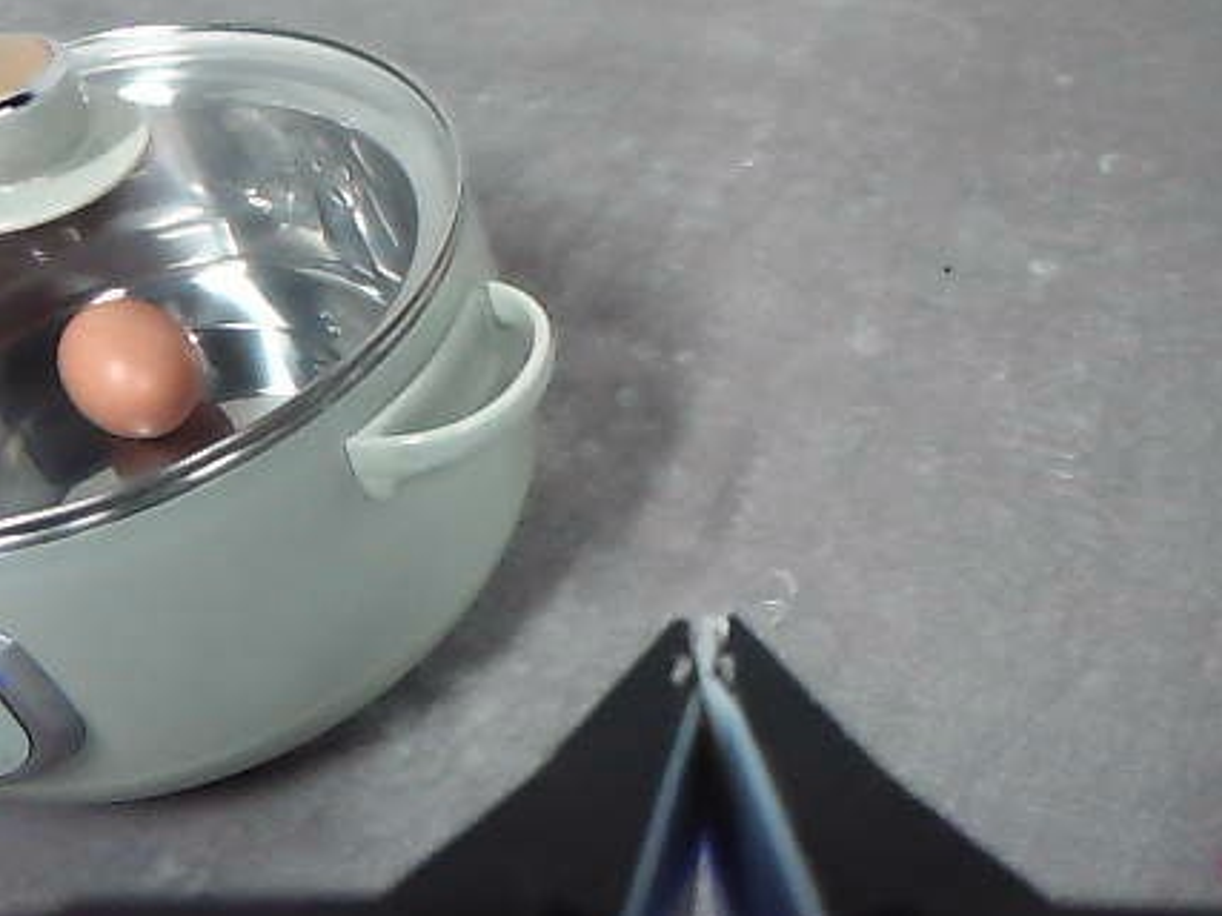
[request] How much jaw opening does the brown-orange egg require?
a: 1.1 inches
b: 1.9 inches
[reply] b
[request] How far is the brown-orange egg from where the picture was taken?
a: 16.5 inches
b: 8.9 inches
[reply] a
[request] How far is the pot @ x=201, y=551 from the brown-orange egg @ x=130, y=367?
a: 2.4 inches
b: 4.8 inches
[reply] b
